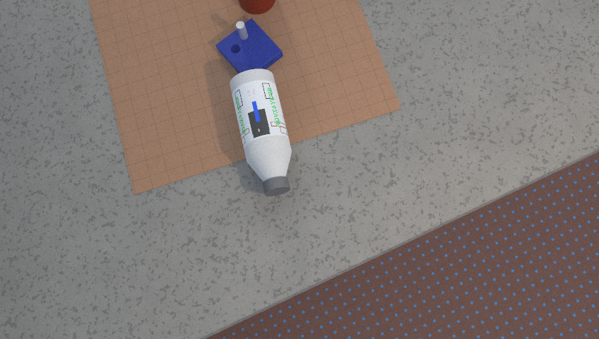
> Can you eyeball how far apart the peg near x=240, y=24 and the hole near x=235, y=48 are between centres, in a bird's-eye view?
around 2.0 cm
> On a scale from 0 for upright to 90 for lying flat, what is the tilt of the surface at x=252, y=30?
around 90 degrees
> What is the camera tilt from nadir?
around 18 degrees
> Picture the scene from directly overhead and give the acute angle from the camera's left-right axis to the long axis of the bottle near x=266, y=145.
around 77 degrees
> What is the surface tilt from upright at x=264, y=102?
around 68 degrees
